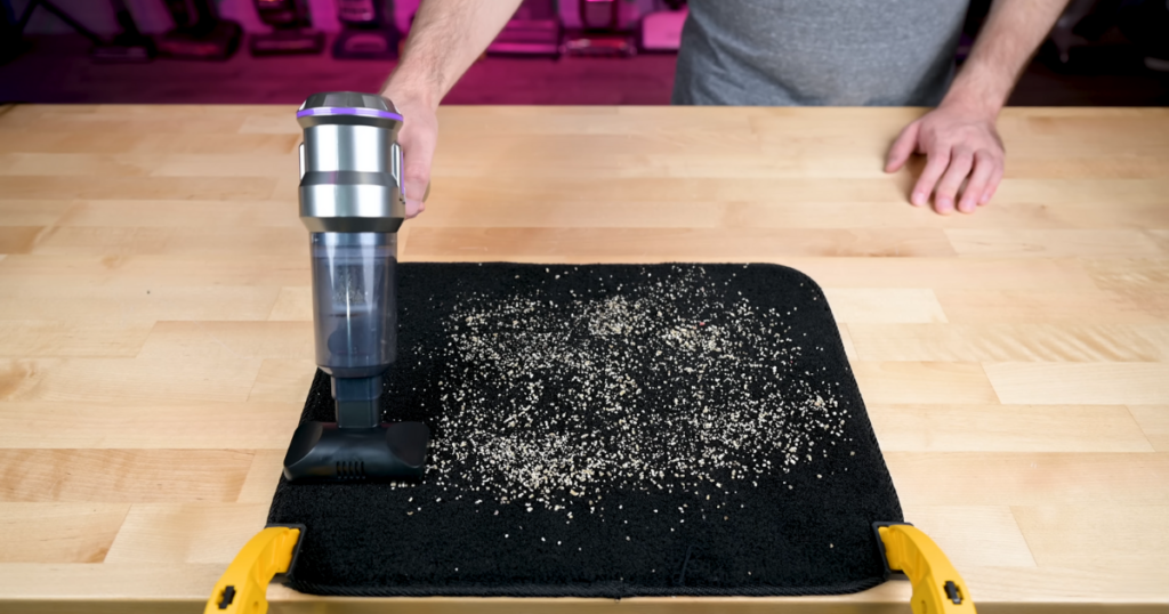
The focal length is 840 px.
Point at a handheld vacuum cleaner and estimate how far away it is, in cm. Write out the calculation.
Pixel: (354, 288)
Edge pixels: (347, 91), (357, 477)
Apparent size = sqrt((357 - 347)**2 + (477 - 91)**2) = 386 px
Actual size ~ 27.7 cm
Depth = focal length * actual size / apparent size = 840 * 27.7 / 386 = 60.3 cm
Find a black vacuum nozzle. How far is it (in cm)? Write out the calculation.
Pixel: (356, 452)
Edge pixels: (284, 457), (426, 450)
Apparent size = sqrt((426 - 284)**2 + (457 - 450)**2) = 142 px
Actual size ~ 10.7 cm
Depth = focal length * actual size / apparent size = 840 * 10.7 / 142 = 63.3 cm
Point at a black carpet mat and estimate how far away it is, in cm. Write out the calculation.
Pixel: (611, 441)
Edge pixels: (279, 487), (868, 422)
Apparent size = sqrt((868 - 279)**2 + (487 - 422)**2) = 593 px
Actual size ~ 47.2 cm
Depth = focal length * actual size / apparent size = 840 * 47.2 / 593 = 66.9 cm
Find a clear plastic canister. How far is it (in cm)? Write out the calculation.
Pixel: (354, 301)
Edge pixels: (353, 233), (356, 377)
Apparent size = sqrt((356 - 353)**2 + (377 - 233)**2) = 144 px
Actual size ~ 10.4 cm
Depth = focal length * actual size / apparent size = 840 * 10.4 / 144 = 60.7 cm
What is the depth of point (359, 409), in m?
0.639
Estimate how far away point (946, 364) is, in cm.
74.4
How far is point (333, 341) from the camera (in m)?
0.610
